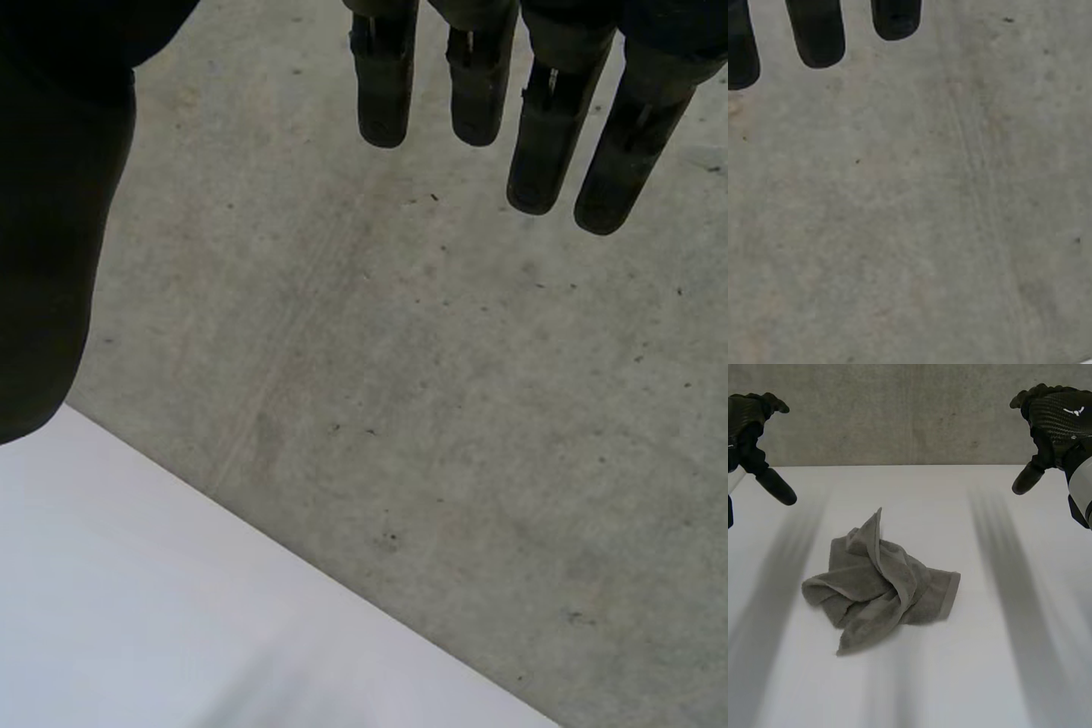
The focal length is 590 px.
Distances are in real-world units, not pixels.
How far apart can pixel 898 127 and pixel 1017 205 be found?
0.17 meters

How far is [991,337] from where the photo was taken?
2.299 ft

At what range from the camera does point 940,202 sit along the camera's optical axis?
0.69 m

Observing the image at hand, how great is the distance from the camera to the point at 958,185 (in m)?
0.69

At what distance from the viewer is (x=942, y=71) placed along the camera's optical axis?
0.69 metres

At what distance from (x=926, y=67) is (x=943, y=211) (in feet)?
0.54

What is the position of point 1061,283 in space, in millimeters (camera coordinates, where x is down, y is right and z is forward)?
(126, 186, 718)

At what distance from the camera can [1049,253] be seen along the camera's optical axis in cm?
71.4

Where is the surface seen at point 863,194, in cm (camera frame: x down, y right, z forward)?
(1.6, -5.1, 66.8)

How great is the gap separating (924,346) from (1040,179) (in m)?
0.24

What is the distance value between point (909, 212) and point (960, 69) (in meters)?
0.17

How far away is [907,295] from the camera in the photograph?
679mm

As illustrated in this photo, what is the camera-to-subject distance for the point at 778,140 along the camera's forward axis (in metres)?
0.65

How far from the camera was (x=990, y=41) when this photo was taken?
0.69 meters

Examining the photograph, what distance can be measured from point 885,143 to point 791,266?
6.81 inches

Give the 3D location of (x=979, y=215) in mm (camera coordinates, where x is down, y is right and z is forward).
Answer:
(41, 82, 696)

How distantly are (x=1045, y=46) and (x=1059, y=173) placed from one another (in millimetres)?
149

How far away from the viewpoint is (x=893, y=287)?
67.7 cm
